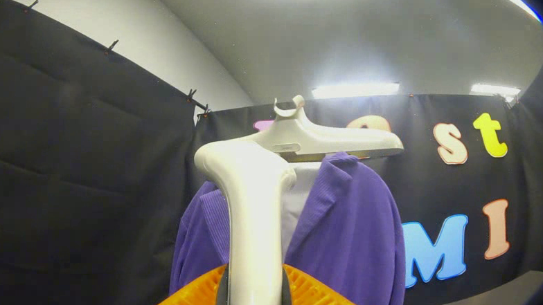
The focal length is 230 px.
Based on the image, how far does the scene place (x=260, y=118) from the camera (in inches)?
45.14

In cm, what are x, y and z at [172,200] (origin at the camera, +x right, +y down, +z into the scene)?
(-44.3, 24.6, 92.6)

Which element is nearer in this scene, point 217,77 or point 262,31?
point 262,31

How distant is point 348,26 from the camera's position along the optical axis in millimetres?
1915

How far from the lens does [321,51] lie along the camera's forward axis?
93.31 inches

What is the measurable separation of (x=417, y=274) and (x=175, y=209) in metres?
1.054

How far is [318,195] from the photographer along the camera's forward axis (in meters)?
0.282

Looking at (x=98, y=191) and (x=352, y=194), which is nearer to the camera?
(x=352, y=194)

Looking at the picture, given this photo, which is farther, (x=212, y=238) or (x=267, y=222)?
(x=212, y=238)

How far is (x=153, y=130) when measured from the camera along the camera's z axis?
37.00 inches

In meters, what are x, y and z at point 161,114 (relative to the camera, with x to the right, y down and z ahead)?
(-0.542, -0.225, 1.019)

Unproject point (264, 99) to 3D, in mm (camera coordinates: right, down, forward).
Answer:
(-105, -974, 3522)

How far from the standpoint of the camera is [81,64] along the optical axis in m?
0.590

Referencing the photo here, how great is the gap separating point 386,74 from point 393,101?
197.0cm

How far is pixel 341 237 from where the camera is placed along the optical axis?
25.5 cm

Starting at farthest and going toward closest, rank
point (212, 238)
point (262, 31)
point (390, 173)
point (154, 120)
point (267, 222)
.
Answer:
point (262, 31), point (154, 120), point (390, 173), point (212, 238), point (267, 222)

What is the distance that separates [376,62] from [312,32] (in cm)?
89.9

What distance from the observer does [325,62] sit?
255.7cm

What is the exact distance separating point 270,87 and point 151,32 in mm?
2007

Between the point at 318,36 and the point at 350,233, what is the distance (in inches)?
97.77

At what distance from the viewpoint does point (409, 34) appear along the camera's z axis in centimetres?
176.5

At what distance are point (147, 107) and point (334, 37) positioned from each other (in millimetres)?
2113

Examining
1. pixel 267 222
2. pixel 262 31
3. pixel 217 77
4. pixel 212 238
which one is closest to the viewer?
pixel 267 222
